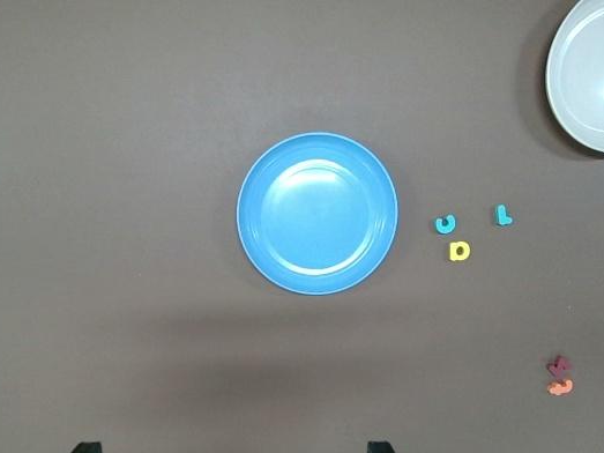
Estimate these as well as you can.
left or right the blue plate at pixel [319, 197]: right
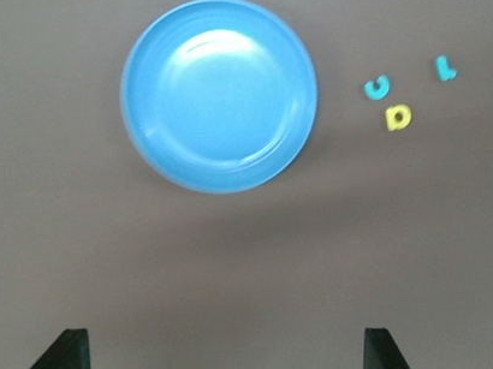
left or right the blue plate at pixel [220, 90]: left
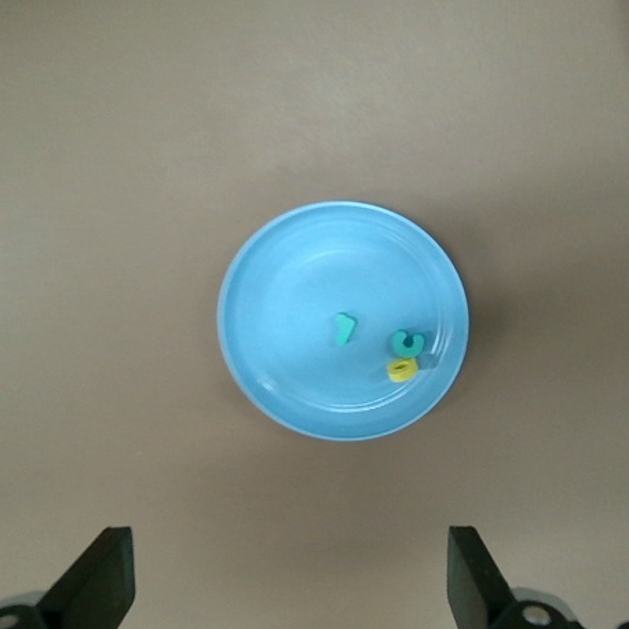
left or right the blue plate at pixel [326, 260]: right
